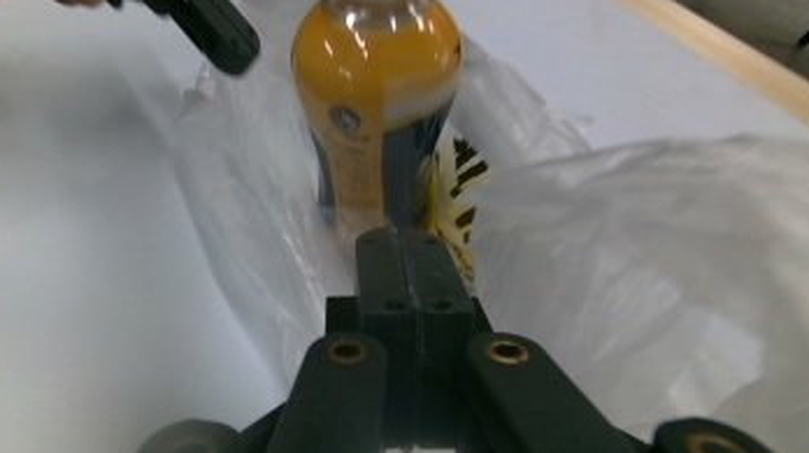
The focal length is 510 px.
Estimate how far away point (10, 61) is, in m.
0.38
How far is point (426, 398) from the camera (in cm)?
8.0
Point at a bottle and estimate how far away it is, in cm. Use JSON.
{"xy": [377, 42], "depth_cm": 15.5}
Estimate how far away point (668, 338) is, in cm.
23.2
